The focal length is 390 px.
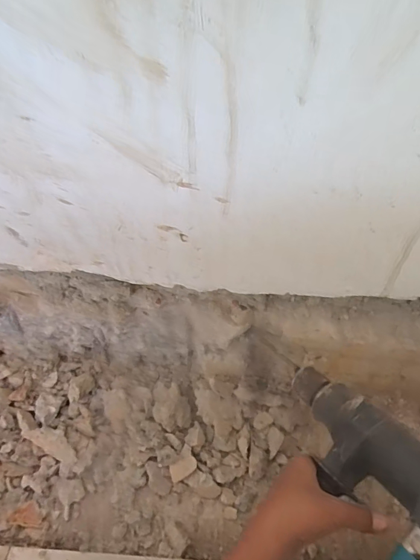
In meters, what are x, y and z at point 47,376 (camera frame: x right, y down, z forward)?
(-0.301, 0.178, 0.727)

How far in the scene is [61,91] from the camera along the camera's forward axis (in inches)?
12.91

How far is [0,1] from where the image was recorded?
0.281m

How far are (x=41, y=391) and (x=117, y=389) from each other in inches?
5.40

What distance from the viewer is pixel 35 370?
73.9 cm

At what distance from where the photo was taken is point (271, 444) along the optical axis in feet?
2.190

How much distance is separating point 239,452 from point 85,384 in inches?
11.39

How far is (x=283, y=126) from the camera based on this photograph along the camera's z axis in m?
0.338

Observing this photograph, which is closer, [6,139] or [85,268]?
[6,139]

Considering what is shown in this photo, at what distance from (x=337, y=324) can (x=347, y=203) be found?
0.230 meters

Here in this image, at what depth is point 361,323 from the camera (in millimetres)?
565

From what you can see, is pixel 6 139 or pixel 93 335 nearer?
pixel 6 139

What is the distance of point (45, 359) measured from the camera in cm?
74.5

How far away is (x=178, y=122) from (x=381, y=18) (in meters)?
0.168

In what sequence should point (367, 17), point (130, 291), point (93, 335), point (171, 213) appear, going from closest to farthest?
point (367, 17) → point (171, 213) → point (130, 291) → point (93, 335)

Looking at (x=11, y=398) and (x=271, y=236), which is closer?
(x=271, y=236)

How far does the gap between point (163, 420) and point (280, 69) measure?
550 mm

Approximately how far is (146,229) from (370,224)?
0.811 feet

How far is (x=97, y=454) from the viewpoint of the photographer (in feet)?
2.149

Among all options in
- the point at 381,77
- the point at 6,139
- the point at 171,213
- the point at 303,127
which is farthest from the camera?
the point at 171,213

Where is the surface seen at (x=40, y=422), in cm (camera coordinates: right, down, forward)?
(-29.4, 24.6, 68.1)

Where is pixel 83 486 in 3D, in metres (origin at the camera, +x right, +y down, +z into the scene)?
(-0.210, 0.343, 0.654)

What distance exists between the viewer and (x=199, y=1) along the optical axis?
10.56 inches
